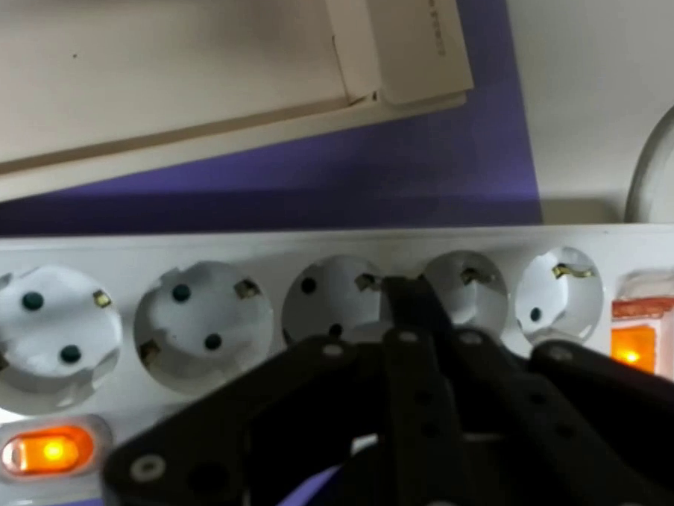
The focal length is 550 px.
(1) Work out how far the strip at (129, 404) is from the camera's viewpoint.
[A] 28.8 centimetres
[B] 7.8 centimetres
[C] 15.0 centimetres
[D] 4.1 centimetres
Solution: C
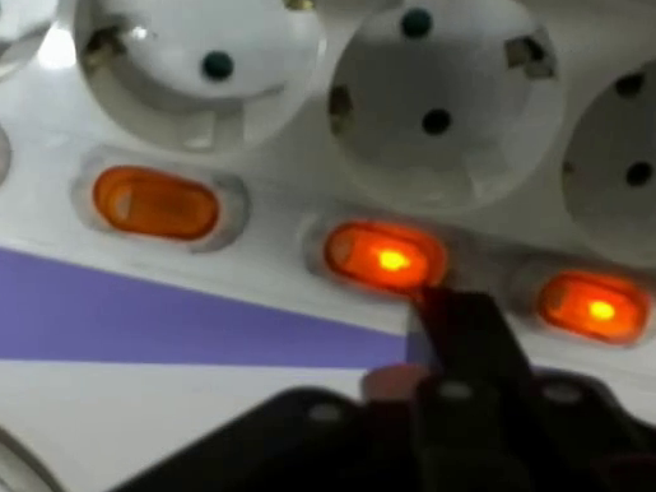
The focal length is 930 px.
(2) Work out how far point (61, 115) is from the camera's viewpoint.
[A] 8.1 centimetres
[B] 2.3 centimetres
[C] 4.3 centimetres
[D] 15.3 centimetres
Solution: D
